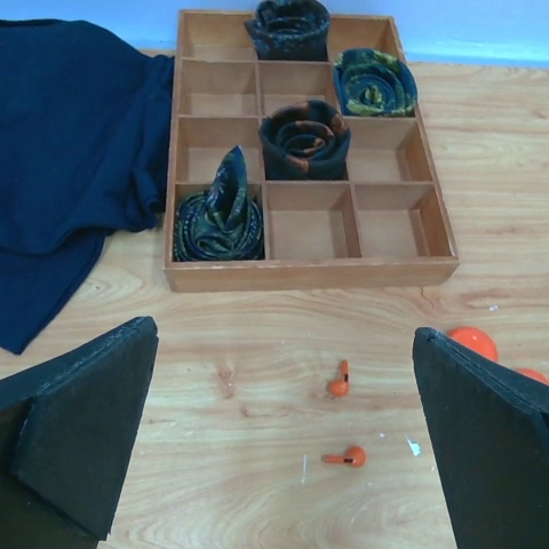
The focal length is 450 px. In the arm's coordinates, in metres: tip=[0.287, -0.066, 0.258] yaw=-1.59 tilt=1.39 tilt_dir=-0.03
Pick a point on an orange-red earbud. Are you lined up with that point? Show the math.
Orange-red earbud: at (353, 458)
Going straight down, the gripper lands at: (261, 448)
Offset right in the image ≈ 0.073 m
Offset up in the image ≈ -0.007 m
Image right, in the arm's axes = (cos(yaw), sin(yaw)) = (cos(-1.59), sin(-1.59)) = (-0.019, -1.000)
Image up, in the arm's axes = (-sin(yaw), cos(yaw)) = (1.000, -0.019)
Move = offset right × image right + offset up × image up = 0.073 × (-0.019, -1.000) + (-0.007) × (1.000, -0.019) = (-0.008, -0.073) m
New position = tip + move = (0.287, -0.066) + (-0.008, -0.073) = (0.279, -0.139) m
Length of the move = √((-0.008)² + (-0.073)²) = 0.073 m
Lined up (within 0.02 m)? 0.073 ≥ 0.02, so no
